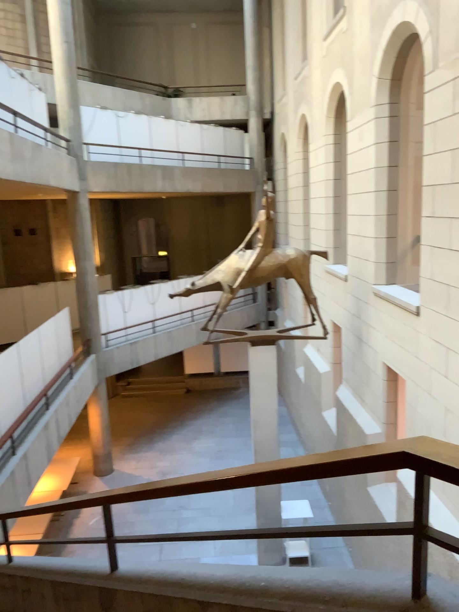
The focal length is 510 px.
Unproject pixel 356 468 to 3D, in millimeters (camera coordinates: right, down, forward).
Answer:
(360, 477, 1441)

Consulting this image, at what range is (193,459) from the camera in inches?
89.1

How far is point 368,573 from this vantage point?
1611 mm

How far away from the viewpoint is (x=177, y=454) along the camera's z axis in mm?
2369

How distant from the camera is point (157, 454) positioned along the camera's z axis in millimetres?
2449

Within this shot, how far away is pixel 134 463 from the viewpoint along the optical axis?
2.47 m

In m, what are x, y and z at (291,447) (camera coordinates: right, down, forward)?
(0.25, 0.58, 2.01)

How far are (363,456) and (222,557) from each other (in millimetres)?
1037

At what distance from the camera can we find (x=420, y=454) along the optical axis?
4.27 feet

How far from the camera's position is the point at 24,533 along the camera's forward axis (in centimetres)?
352

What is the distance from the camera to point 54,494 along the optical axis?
321 centimetres

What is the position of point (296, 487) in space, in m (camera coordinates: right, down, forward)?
(0.24, 0.66, 1.79)

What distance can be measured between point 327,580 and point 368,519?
24 cm

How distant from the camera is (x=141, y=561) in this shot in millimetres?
2752
